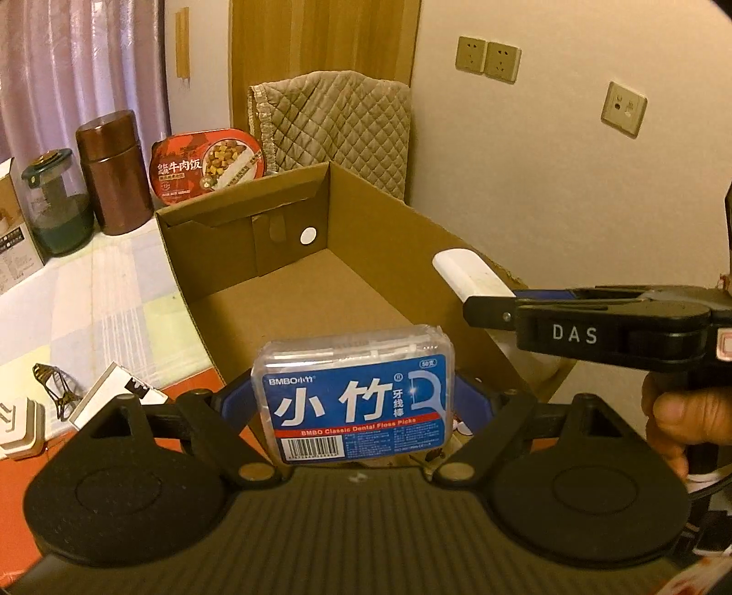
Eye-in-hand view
I wonder if the spot at pixel (x=457, y=408) is further away from the camera than the spot at pixel (x=491, y=195). Reply YES or NO.
NO.

Report the depth difference of the spot at pixel (x=401, y=323) with respect to the spot at pixel (x=474, y=316). (Unit: cm)
About 18.9 cm.

Guess how far the spot at pixel (x=164, y=400) is from the lens. (Unit: cm)
About 27.8 cm.

What is the depth value of the spot at pixel (x=314, y=349)? (Unit: cm)
About 12.3 cm.

